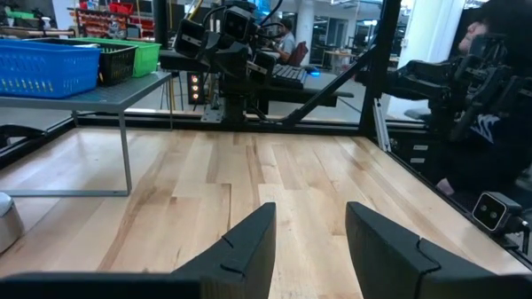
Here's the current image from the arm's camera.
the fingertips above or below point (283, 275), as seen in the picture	above
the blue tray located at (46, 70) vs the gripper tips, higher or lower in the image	higher
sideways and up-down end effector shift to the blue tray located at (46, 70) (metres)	left by 0.298, up by 0.043
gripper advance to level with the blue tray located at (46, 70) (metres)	0.259
